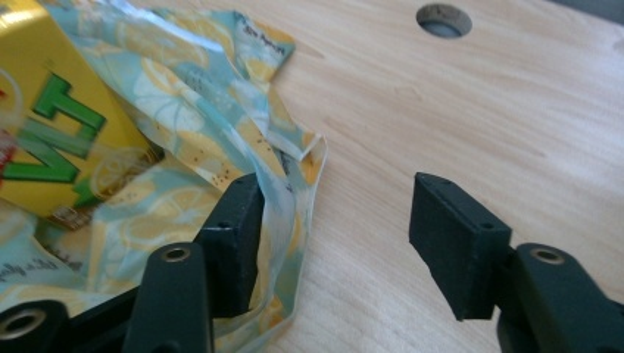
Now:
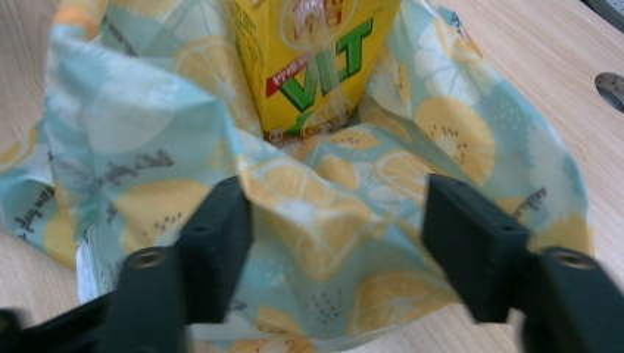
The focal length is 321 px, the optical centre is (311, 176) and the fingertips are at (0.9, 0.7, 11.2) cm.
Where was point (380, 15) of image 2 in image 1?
[59, 66]
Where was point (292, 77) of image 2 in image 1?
[8, 163]
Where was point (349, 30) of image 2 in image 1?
[34, 95]
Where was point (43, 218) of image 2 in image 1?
out of view
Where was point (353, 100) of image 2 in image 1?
[139, 144]
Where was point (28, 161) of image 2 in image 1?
out of view
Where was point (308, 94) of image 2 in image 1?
[60, 166]
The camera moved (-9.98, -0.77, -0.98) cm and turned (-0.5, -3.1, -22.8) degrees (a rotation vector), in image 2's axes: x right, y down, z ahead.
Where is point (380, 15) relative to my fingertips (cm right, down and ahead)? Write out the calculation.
In image 1: (59, 66)
Lens distortion: small
Without the rotation = (59, 66) rotated by (0.5, 3.1, 22.8) degrees = (144, -16)
Disparity in x = 144 − 380 = -236 px
Pixels from centre = 144 − 311 = -167 px
Depth = (focal length × move right − pixels from centre × move ahead) ÷ disparity = (321 × (-9.98) − (-167) × (-0.98)) ÷ (-236) = (-3203.58 − 163.66) ÷ (-236) = -3367.24 ÷ (-236) = 14.3 cm
Right of the camera = (x − centre x) × depth ÷ focal length = (380 − 311) × 14.3 ÷ 321 = 3.1 cm
Down from the camera = (y − centre y) × depth ÷ focal length = (15 − 176) × 14.3 ÷ 321 = -7.2 cm
From the fingertips = (right, down, depth) − fingertips = (3.1, -7.2, 14.3) − (0.9, 0.7, 11.2) = (2.2, -7.9, 3.1) cm
Is that point where the fingertips would close? no
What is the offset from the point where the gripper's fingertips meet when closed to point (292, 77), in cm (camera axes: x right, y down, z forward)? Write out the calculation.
In image 1: (8, 163)
Lens distortion: small
Without the rotation = (8, 163) rotated by (0.5, 3.1, 22.8) degrees = (66, 53)
Disparity in x = 66 − 292 = -226 px
Pixels from centre = 66 − 311 = -245 px
Depth = (focal length × move right − pixels from centre × move ahead) ÷ disparity = (321 × (-9.98) − (-245) × (-0.98)) ÷ (-226) = (-3203.58 − 240.1) ÷ (-226) = -3443.68 ÷ (-226) = 15.2 cm
Right of the camera = (x − centre x) × depth ÷ focal length = (292 − 311) × 15.2 ÷ 321 = -0.9 cm
Down from the camera = (y − centre y) × depth ÷ focal length = (77 − 176) × 15.2 ÷ 321 = -4.7 cm
From the fingertips = (right, down, depth) − fingertips = (-0.9, -4.7, 15.2) − (0.9, 0.7, 11.2) = (-1.8, -5.4, 4.0) cm
Is that point where the fingertips would close? no
